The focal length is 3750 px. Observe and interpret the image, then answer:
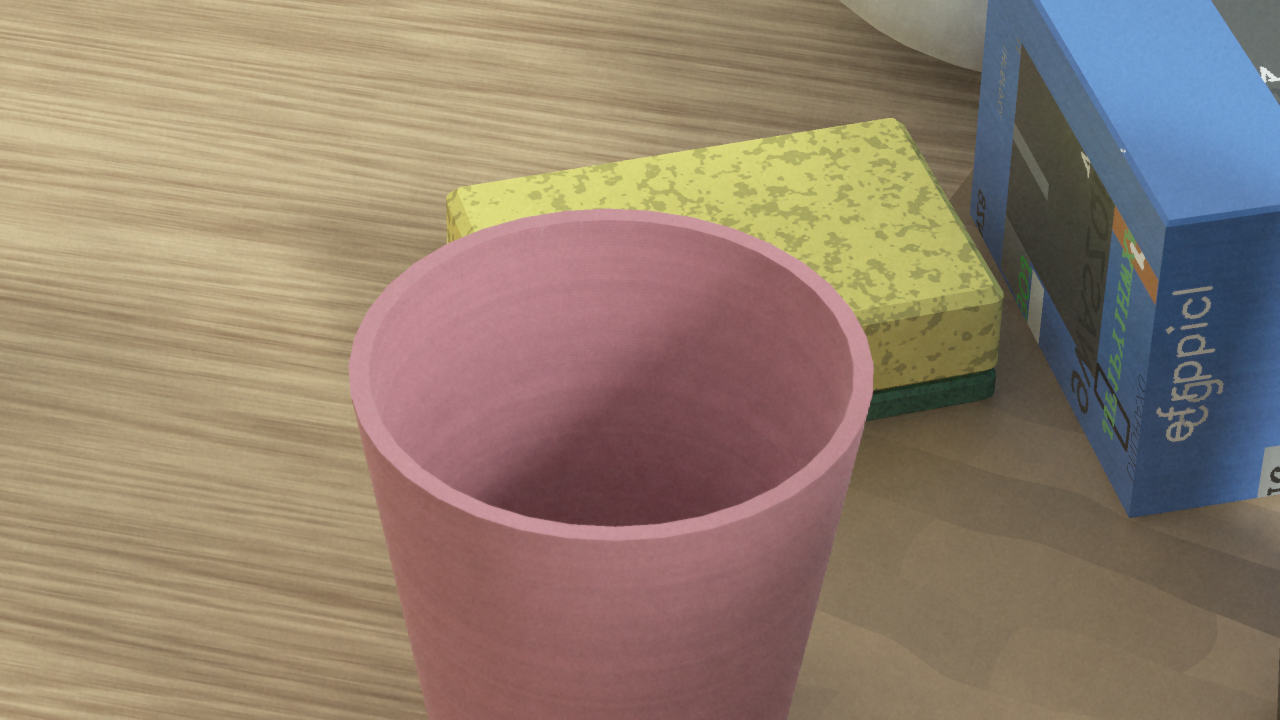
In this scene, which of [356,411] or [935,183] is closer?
[356,411]

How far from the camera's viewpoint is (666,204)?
2.263 ft

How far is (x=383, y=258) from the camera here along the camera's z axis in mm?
719

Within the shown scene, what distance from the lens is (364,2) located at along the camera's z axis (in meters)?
0.79

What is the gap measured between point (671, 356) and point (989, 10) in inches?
5.08

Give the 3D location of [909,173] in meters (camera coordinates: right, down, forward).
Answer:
(0.050, -0.035, 0.698)

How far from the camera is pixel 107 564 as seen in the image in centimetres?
65.1

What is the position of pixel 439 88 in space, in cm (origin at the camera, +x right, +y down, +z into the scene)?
(-4.1, -5.5, 76.4)

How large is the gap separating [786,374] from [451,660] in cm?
7.1

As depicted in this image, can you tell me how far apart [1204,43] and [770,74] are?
5.12 inches

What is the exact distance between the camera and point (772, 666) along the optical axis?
574mm

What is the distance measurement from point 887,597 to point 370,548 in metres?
0.09

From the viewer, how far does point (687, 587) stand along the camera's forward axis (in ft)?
1.79

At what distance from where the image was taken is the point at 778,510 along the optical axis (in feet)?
1.78

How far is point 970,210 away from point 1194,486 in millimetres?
92

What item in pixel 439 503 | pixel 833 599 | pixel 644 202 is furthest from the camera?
pixel 644 202

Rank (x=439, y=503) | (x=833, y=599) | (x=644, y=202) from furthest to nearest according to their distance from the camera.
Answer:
(x=644, y=202) > (x=833, y=599) > (x=439, y=503)

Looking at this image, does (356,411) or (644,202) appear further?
(644,202)

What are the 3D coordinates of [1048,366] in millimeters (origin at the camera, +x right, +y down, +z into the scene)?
(76, 1, 695)

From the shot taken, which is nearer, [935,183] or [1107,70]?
[1107,70]

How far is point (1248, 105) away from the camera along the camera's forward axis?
647 mm

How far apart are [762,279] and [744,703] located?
67 mm

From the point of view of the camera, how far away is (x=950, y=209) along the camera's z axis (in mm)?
691
